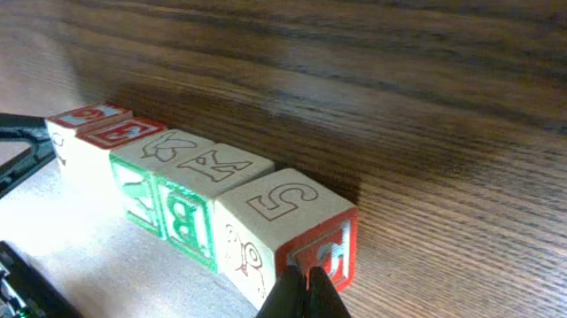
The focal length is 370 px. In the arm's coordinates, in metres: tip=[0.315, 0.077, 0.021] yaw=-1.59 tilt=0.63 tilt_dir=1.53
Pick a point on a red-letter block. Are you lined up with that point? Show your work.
Red-letter block: pixel (286, 223)
Where the gripper would land, going straight down: (337, 248)
Offset right in the picture ≈ -0.009 m
Offset up in the picture ≈ 0.013 m
Picture right, in the arm's axes = (cos(yaw), sin(yaw)) = (cos(-1.59), sin(-1.59)) = (-0.019, -1.000)
Picture up, in the arm's axes = (-sin(yaw), cos(yaw)) = (1.000, -0.019)
Move = offset right × picture right + offset up × picture up = -0.009 × (-0.019, -1.000) + 0.013 × (1.000, -0.019) = (0.013, 0.009) m
Target = tip + move = (0.315, 0.077) + (0.013, 0.009) = (0.328, 0.086) m
Length of the move = √(0.013² + 0.009²) = 0.016 m
Lined up (within 0.02 m)? 0.016 < 0.02, so yes
